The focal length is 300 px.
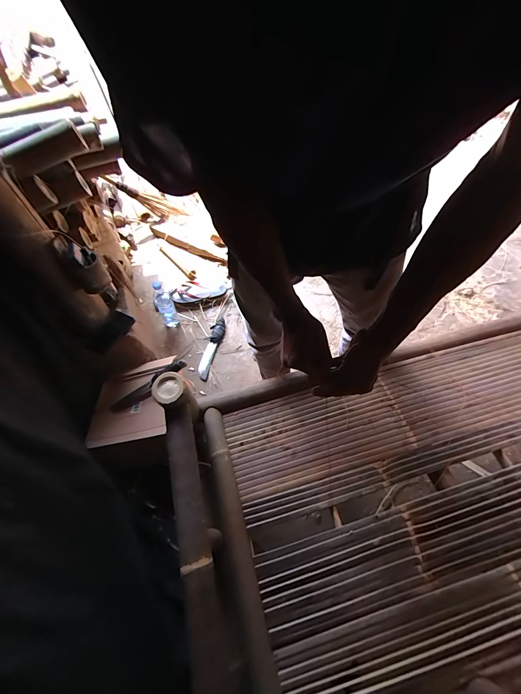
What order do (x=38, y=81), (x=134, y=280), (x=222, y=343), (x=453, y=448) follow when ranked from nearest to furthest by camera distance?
(x=453, y=448), (x=222, y=343), (x=134, y=280), (x=38, y=81)

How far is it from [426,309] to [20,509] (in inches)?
29.96

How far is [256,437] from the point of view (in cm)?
75.4

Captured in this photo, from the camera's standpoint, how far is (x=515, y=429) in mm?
732

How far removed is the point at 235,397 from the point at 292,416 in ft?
0.522

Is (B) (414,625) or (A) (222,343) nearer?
(B) (414,625)

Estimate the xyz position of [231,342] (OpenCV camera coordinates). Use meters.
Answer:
(-0.127, -0.020, 1.288)

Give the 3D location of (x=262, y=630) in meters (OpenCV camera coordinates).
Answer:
(0.004, 0.536, 0.564)

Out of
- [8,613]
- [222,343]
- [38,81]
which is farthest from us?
[38,81]

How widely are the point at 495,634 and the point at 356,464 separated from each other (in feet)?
1.159

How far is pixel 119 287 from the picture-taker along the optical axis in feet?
3.620

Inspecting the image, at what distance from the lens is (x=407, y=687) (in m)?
0.512

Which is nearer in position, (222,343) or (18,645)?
(18,645)

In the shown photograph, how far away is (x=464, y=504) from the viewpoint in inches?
25.34

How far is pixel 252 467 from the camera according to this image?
717 millimetres

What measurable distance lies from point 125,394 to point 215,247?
2.950 ft

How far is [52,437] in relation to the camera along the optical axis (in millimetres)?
889

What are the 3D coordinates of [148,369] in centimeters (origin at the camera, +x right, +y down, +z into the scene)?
(-39.3, 7.9, 104.1)

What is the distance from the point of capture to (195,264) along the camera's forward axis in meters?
1.507

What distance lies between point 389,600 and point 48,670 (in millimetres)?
594

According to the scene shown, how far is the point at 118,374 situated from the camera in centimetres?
105.2

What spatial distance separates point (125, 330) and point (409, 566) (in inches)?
40.10

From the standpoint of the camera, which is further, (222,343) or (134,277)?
(134,277)
